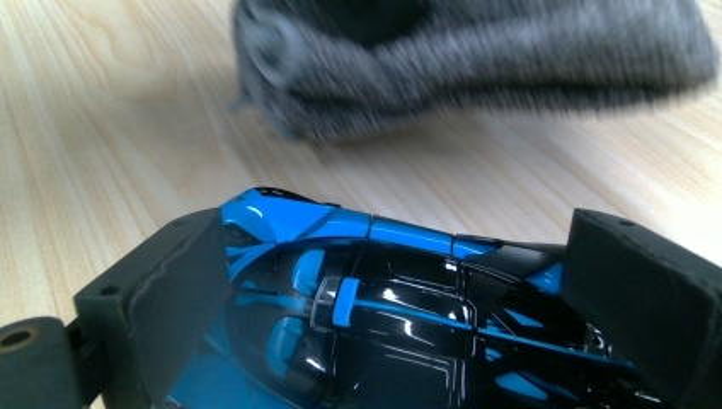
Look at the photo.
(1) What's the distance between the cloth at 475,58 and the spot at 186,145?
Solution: Close to 4.7 inches.
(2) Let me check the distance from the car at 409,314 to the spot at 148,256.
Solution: Around 2.0 inches.
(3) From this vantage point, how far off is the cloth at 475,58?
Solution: About 4.3 inches.
